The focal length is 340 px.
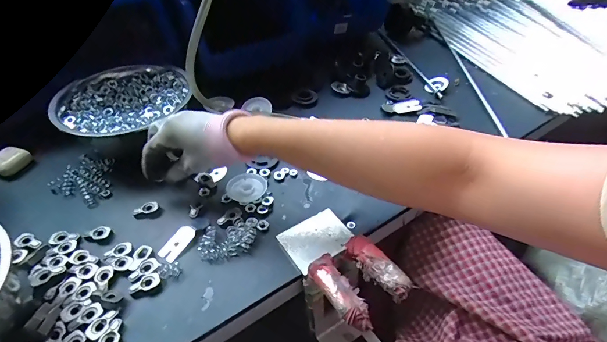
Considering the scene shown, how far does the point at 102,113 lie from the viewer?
48.0cm

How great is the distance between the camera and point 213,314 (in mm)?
320

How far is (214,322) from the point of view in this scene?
12.37 inches

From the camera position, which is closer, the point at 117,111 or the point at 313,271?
the point at 313,271

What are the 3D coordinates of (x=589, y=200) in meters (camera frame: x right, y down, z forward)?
(0.200, 0.021, 0.235)

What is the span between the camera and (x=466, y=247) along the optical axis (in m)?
0.437

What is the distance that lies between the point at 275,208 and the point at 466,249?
9.95 inches

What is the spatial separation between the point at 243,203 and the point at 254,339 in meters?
0.172

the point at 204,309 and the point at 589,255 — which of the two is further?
the point at 204,309

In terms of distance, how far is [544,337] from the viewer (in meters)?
0.366

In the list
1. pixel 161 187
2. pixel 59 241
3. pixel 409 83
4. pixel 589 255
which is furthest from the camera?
pixel 409 83

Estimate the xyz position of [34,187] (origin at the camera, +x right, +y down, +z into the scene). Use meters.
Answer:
(-0.349, 0.021, 0.436)

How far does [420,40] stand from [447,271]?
563mm

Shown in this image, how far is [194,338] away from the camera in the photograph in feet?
0.998

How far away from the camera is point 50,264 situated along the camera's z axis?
34.8 cm

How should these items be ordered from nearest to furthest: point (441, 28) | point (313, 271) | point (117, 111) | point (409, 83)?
point (313, 271) < point (117, 111) < point (409, 83) < point (441, 28)

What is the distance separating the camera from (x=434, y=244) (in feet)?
1.480

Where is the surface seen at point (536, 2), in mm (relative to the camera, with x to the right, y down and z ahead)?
(601, -433, 867)

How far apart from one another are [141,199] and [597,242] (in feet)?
1.477

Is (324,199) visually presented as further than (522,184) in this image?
Yes

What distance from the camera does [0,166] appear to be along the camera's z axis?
1.454 feet

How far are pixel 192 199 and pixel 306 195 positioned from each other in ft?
0.466
